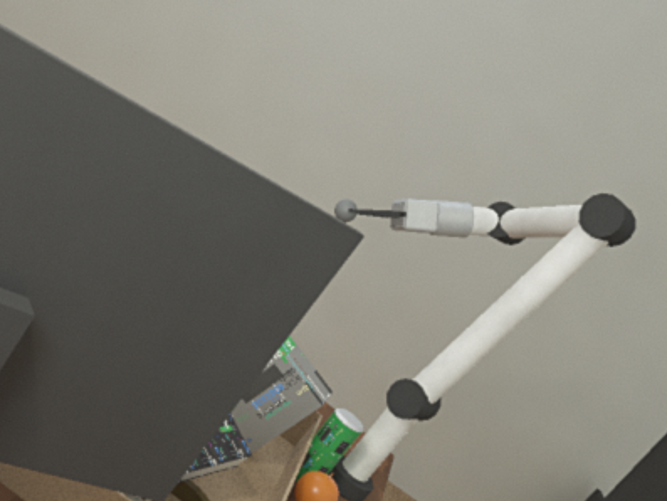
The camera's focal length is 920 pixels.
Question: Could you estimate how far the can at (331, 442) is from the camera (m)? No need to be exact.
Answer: 1.4 m

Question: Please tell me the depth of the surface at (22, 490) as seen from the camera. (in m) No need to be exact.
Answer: 0.9 m

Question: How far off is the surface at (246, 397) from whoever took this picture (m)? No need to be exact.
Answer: 1.3 m

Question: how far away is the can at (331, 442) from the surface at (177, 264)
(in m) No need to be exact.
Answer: 0.7 m

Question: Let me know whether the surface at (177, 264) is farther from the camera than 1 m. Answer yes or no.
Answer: no

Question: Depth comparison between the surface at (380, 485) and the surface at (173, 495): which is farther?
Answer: the surface at (380, 485)

